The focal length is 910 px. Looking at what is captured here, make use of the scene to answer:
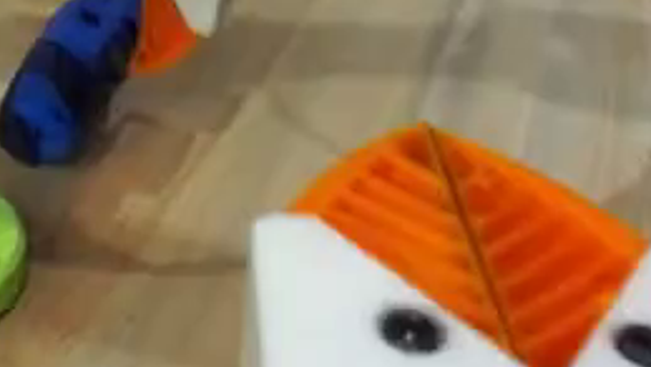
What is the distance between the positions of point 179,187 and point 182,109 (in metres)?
0.07

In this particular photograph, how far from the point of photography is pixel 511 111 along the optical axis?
1.683 ft

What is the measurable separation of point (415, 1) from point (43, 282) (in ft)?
1.08

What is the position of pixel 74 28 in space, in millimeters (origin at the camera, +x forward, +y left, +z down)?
(472, 134, -82)

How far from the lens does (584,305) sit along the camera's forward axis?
13.0 centimetres

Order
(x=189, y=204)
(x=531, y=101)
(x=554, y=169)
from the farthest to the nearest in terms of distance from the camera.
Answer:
(x=531, y=101) → (x=554, y=169) → (x=189, y=204)

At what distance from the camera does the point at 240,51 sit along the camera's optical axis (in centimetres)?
54.0

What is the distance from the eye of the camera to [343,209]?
14.4cm

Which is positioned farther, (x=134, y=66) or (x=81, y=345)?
(x=134, y=66)

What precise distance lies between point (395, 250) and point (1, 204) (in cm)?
29.1

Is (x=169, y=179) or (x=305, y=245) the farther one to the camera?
(x=169, y=179)

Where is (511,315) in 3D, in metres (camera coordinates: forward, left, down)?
(0.129, -0.024, 0.017)

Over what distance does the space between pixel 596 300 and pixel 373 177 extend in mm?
39

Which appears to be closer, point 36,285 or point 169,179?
point 36,285

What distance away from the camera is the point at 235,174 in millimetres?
449

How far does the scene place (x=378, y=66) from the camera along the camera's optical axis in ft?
1.77

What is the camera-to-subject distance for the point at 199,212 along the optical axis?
425 millimetres

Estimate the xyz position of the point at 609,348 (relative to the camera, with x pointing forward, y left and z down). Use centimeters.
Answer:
(11.8, -3.3, 1.9)

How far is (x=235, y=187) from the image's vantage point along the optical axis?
442 millimetres

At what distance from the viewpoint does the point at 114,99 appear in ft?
1.61

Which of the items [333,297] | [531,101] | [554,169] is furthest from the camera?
[531,101]

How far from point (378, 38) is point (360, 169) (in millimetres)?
420

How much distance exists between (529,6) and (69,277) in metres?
0.37
